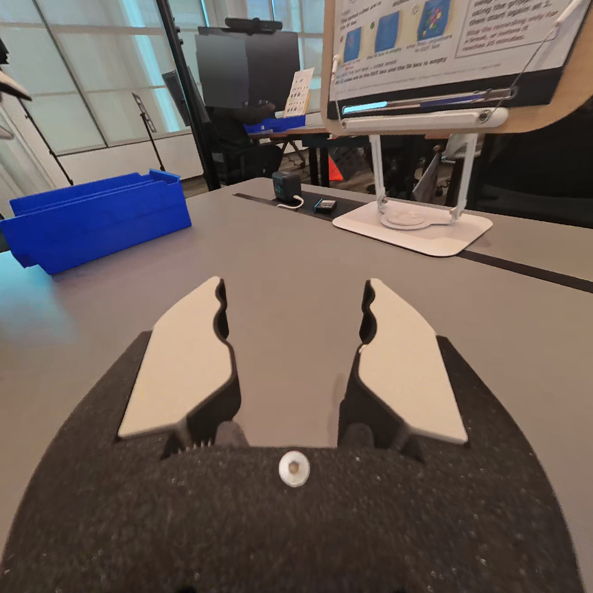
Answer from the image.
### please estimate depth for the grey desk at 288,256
I'd estimate 39.4cm.

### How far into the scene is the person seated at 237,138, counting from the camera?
Depth: 227.6cm.

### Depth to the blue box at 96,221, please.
I'd estimate 43.9cm.

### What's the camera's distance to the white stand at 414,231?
Its depth is about 40.7cm.

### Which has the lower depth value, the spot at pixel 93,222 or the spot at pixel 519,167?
the spot at pixel 93,222

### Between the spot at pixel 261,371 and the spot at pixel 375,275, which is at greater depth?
I'd go with the spot at pixel 375,275.

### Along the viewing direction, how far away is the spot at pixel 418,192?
Depth: 145.6cm.

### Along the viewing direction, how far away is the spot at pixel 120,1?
Approximately 351.7cm.

